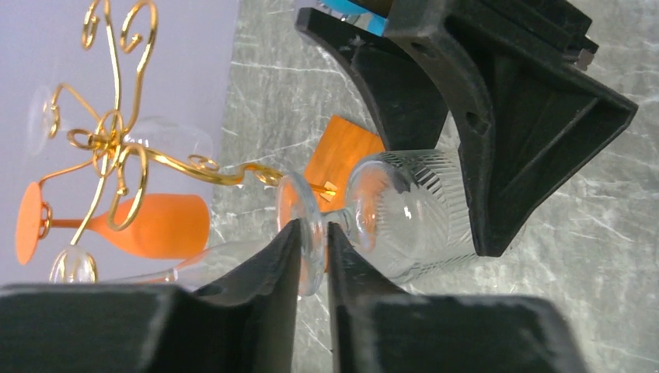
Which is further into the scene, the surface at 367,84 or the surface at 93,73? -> the surface at 93,73
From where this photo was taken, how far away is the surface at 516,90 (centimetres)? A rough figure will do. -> 11 cm
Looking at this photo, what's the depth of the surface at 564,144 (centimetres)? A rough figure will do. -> 13 cm
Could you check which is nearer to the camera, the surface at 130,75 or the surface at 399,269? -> the surface at 399,269
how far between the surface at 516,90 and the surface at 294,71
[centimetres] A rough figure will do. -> 55 cm
